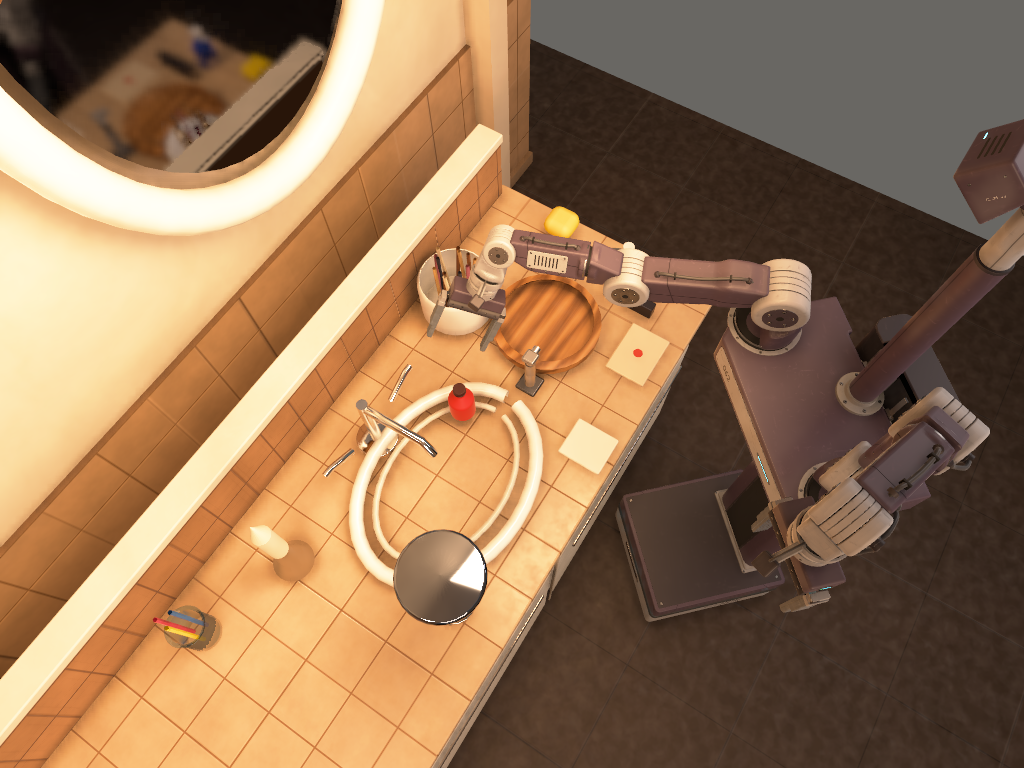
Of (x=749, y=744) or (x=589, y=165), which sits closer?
(x=749, y=744)

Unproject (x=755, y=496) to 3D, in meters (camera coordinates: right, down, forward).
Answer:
(0.707, 0.326, 2.157)

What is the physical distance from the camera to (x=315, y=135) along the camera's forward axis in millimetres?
1846

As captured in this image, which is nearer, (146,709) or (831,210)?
(146,709)

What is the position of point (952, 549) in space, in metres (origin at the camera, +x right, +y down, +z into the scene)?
(1.564, 0.588, 2.639)

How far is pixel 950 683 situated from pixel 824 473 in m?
1.742

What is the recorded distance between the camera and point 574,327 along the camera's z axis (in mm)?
2044

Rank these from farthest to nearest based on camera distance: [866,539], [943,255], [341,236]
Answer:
[943,255] > [341,236] > [866,539]

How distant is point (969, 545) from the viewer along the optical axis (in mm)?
2644

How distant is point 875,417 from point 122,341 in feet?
5.485

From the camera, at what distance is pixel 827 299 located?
1516mm

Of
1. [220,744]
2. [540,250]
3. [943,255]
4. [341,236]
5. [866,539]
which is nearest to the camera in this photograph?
[866,539]

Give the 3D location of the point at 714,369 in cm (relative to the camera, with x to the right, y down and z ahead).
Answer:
(80.4, -5.8, 295.0)

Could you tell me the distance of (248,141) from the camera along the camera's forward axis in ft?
5.584

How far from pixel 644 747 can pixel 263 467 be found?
152.2 cm

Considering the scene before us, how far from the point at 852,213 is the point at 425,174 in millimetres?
1910

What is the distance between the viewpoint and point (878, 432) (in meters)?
1.392

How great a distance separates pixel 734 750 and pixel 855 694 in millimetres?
449

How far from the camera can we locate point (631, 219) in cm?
326.4

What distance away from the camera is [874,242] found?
10.497ft

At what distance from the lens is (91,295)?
1631 mm

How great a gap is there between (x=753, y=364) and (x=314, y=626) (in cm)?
114.0
